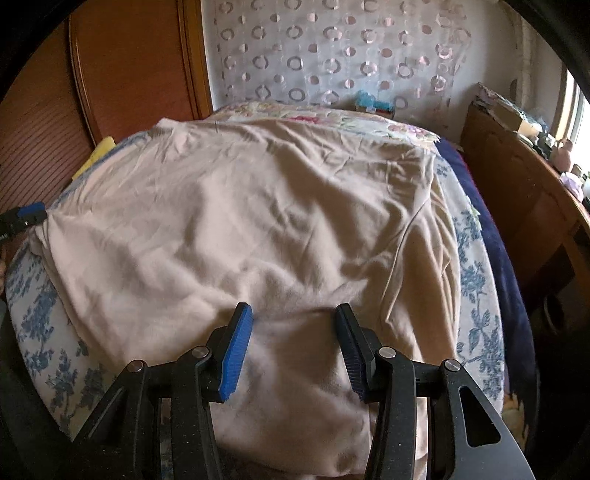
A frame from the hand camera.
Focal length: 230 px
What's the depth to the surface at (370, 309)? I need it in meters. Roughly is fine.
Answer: 0.13 meters
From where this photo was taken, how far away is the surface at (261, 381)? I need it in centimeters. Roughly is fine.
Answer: 11 centimeters
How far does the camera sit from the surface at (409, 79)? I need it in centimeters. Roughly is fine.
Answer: 127 centimeters
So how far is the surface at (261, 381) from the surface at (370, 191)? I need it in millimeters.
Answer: 184 millimeters
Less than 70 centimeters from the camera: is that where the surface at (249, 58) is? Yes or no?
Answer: no
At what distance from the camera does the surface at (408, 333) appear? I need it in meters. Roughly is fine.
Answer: 0.12 meters
